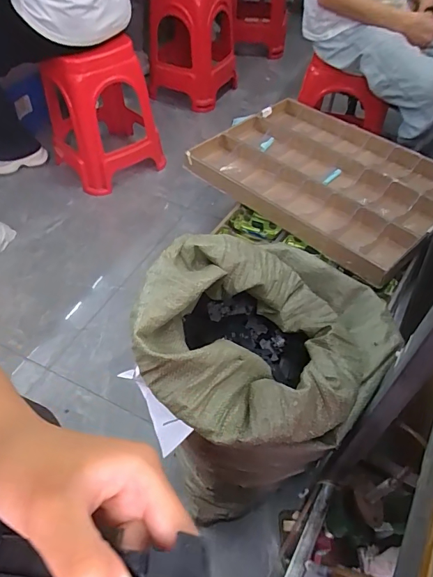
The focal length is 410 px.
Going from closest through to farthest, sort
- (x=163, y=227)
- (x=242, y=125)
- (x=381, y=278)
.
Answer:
(x=381, y=278)
(x=242, y=125)
(x=163, y=227)

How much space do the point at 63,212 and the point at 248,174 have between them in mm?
738

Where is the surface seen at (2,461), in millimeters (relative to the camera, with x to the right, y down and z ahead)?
(-91, 74, 166)

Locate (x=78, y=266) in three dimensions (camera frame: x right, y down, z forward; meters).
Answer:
(-0.462, -0.070, 1.372)

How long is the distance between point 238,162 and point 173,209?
0.44 m

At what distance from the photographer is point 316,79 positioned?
4.823ft

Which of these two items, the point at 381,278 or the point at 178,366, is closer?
the point at 178,366

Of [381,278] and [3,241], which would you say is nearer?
[381,278]

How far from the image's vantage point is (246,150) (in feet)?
4.05

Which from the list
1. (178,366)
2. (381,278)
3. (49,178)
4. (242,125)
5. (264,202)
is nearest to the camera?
(178,366)

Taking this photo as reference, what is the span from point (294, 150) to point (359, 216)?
0.34 meters

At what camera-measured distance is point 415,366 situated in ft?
1.43

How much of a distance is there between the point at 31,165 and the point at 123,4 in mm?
701

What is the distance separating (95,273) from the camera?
4.404 ft

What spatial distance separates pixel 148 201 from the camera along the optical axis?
164.4cm

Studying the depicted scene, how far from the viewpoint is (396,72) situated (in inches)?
48.40

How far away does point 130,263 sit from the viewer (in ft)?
4.52

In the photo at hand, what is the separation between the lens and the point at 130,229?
5.098 ft

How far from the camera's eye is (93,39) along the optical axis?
1.40 m

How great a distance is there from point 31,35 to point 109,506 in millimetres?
2079

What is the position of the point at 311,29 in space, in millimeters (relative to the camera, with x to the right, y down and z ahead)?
(291, -792, 1350)

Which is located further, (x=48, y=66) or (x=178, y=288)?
(x=48, y=66)

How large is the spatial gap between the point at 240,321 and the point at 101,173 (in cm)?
107.8
